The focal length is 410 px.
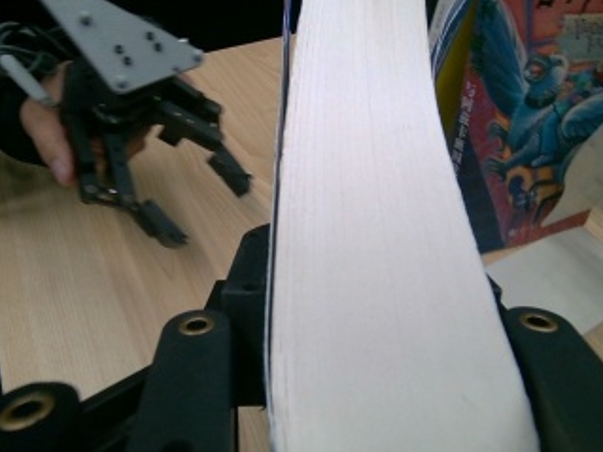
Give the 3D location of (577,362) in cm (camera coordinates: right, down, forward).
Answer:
(4.3, 2.1, 6.2)

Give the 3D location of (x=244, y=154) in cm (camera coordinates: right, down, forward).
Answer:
(-5.9, -7.5, 42.8)

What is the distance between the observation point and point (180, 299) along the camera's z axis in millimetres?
319

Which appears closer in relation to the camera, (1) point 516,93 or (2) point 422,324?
(2) point 422,324

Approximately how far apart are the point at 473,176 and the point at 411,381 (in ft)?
0.91

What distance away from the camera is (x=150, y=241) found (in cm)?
35.2

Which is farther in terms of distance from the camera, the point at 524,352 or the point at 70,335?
the point at 70,335

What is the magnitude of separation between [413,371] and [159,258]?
0.31 m

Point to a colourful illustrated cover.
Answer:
[554,112]

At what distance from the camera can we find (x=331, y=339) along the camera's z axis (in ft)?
0.21

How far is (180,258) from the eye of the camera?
1.126ft

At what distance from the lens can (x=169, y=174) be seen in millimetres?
402

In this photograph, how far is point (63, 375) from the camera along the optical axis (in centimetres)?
27.8

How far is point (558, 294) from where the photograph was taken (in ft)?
1.10

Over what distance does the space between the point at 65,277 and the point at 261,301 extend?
306mm

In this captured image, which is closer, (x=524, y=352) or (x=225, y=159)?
(x=524, y=352)

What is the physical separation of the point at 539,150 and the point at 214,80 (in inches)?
14.62

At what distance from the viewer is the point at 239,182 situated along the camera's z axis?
32.6 cm
